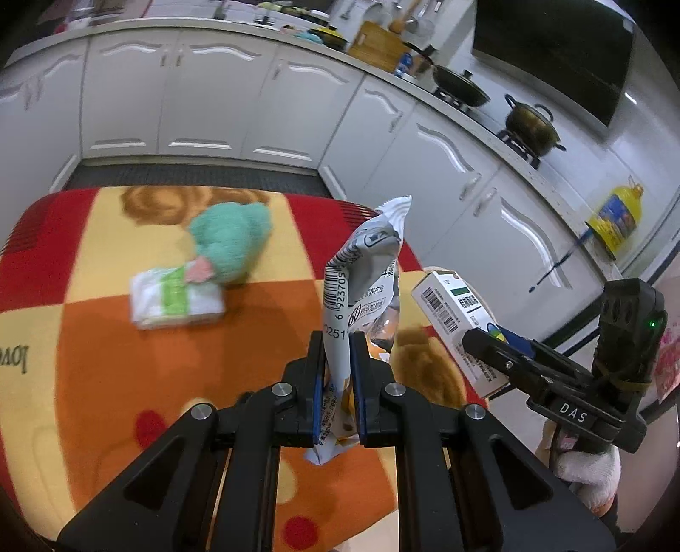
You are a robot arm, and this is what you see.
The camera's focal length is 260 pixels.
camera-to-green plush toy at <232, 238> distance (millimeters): 184
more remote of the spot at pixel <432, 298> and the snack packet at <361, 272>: spot at pixel <432, 298>
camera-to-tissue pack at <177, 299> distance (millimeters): 173
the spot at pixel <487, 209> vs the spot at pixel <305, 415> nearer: spot at pixel <305, 415>
